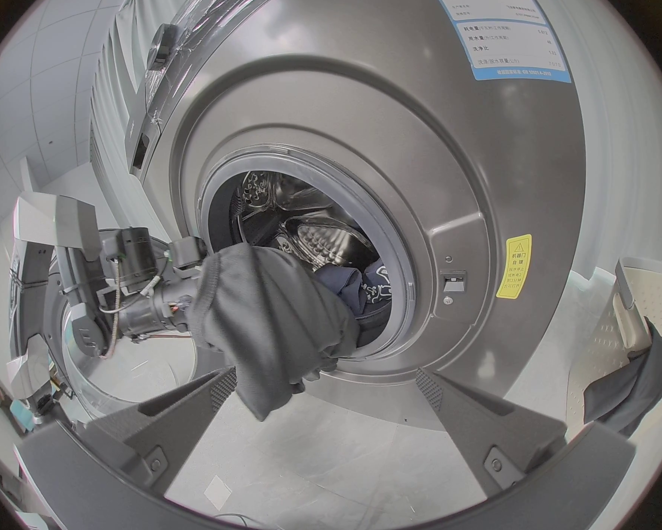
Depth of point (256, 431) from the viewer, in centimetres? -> 46.7cm
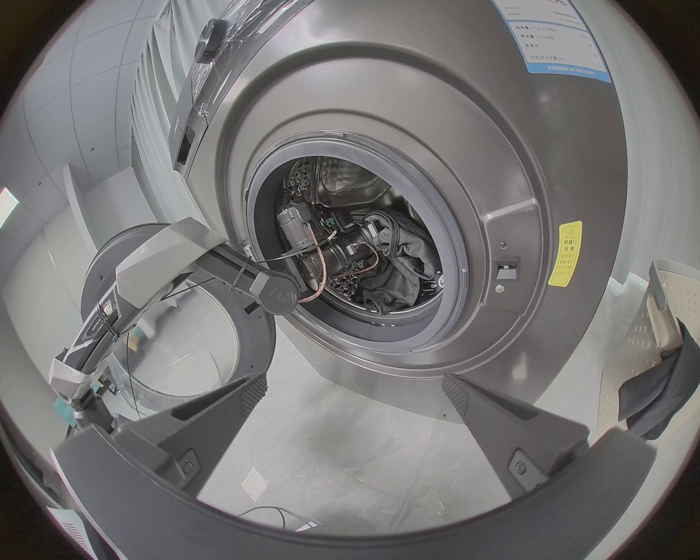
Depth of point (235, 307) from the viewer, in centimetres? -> 33.6cm
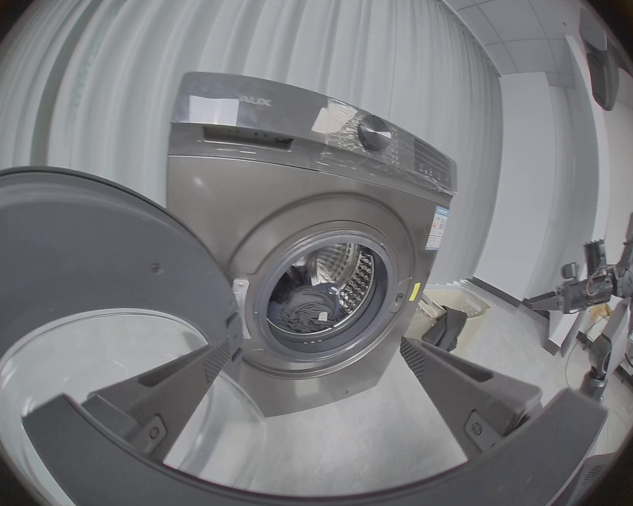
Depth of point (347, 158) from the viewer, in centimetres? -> 26.2cm
